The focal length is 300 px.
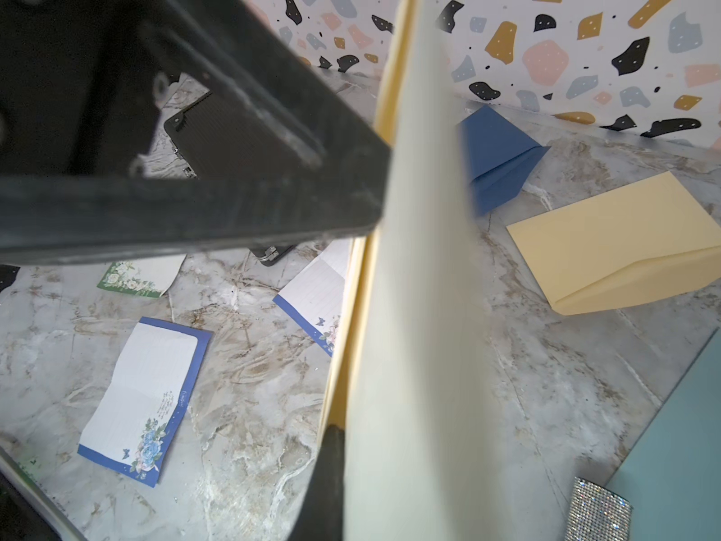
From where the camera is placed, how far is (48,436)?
1.220ft

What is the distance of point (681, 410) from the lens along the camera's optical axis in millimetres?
314

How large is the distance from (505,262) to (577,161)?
0.181 meters

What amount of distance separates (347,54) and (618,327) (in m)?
0.559

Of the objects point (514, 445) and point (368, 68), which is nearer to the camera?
point (514, 445)

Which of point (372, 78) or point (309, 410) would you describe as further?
point (372, 78)

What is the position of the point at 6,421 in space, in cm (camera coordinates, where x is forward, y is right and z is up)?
(38.5, -47.6, -18.9)

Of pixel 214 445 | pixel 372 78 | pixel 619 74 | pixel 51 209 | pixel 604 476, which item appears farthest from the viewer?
pixel 372 78

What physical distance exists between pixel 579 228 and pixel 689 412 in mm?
201

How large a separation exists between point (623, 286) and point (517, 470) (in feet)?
0.738

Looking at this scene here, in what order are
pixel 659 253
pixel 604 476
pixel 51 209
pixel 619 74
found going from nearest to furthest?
pixel 51 209, pixel 604 476, pixel 659 253, pixel 619 74

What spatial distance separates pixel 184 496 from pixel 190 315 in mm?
198

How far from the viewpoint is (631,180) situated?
41.3 centimetres

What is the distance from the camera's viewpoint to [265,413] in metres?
0.354

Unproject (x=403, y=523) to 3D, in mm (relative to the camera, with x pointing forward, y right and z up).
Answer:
(62, 8, -47)

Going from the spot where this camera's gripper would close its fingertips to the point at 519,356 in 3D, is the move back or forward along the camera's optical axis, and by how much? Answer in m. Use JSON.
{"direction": "forward", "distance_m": 0.253}

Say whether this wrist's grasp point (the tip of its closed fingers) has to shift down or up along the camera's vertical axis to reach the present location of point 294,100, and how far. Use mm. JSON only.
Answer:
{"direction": "up", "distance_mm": 78}

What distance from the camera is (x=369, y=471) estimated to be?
0.221ft

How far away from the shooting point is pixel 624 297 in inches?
13.53

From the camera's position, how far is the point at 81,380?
395 mm

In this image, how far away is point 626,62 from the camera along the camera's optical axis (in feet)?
1.292

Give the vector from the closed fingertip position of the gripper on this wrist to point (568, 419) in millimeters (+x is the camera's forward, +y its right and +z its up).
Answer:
(226, 215, -92)

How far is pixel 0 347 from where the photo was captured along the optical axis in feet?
1.402

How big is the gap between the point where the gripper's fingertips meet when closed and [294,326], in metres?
0.307

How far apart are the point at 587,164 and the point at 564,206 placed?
0.247ft

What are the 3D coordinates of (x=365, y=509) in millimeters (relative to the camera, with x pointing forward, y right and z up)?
(63, 1, -46)

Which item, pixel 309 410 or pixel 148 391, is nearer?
pixel 309 410
